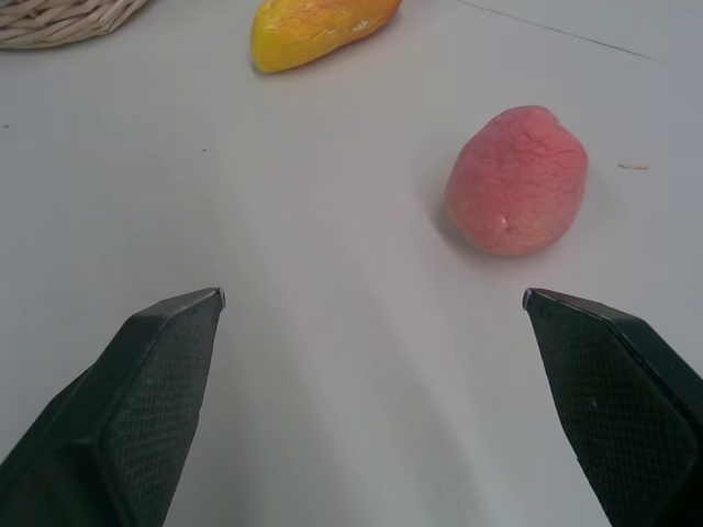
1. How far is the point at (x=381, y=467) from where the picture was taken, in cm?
roughly 16.3cm
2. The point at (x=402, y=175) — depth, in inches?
roughly 9.2in
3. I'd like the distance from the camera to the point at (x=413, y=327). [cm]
roughly 19.1cm
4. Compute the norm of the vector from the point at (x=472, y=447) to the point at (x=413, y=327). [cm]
roughly 5.3cm
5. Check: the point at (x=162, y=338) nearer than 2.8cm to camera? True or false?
false
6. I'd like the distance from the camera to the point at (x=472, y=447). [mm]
roughly 163mm
